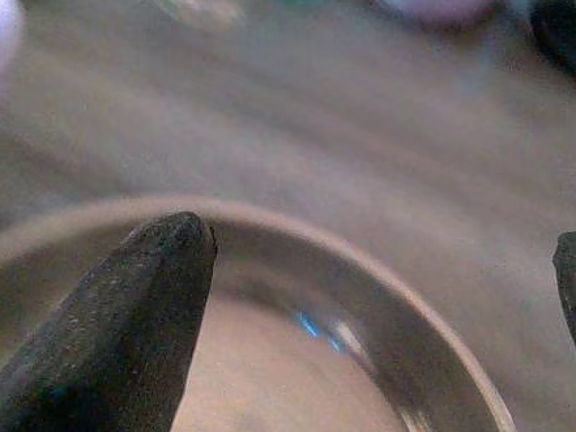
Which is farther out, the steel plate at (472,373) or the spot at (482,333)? spot at (482,333)
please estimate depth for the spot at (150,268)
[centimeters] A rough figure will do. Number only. 7
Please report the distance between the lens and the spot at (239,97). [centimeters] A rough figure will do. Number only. 26
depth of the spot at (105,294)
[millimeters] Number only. 70
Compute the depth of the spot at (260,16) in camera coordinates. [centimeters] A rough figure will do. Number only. 33
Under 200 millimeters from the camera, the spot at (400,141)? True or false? false
